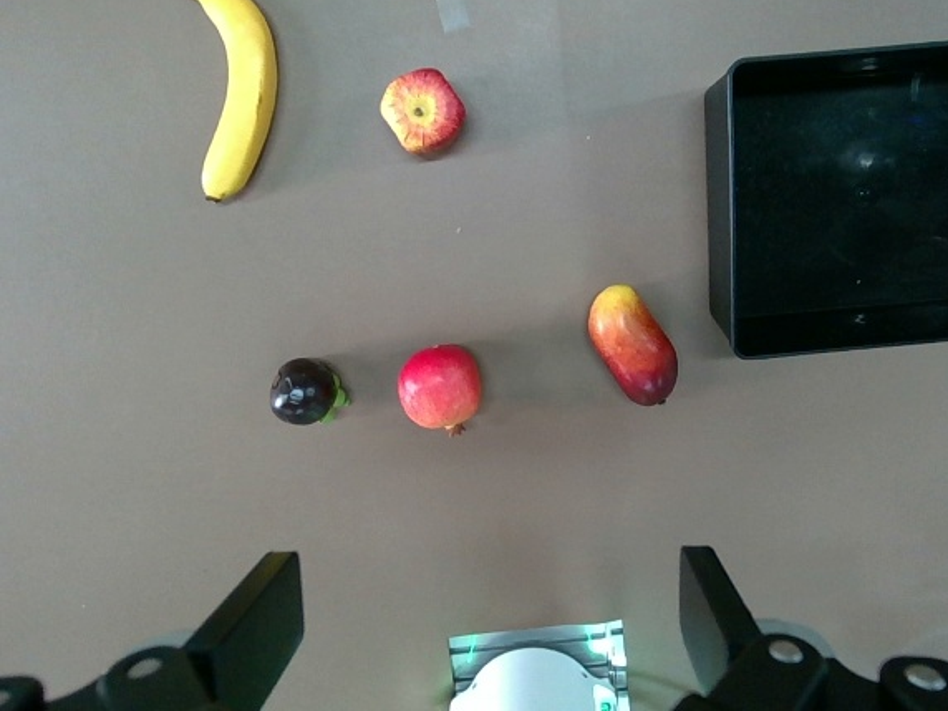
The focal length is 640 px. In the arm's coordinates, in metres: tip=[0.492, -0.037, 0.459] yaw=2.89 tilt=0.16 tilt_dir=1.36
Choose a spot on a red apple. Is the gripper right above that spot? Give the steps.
Red apple: pixel (421, 106)
Spot straight below the gripper: (520, 265)
Error right in the picture ≈ -0.076 m
Error up in the picture ≈ 0.143 m
Picture right, in the arm's axes = (cos(yaw), sin(yaw)) = (cos(2.89), sin(2.89)) = (-0.969, 0.249)
Picture up, in the arm's axes = (-sin(yaw), cos(yaw)) = (-0.249, -0.969)
Move = error right × picture right + error up × picture up = -0.076 × (-0.969, 0.249) + 0.143 × (-0.249, -0.969) = (0.038, -0.157) m
Target = tip + move = (0.492, -0.037) + (0.038, -0.157) = (0.530, -0.194) m
Distance to move = √(0.038² + (-0.157)²) = 0.162 m
Lined up (within 0.02 m)? 0.162 ≥ 0.02, so no
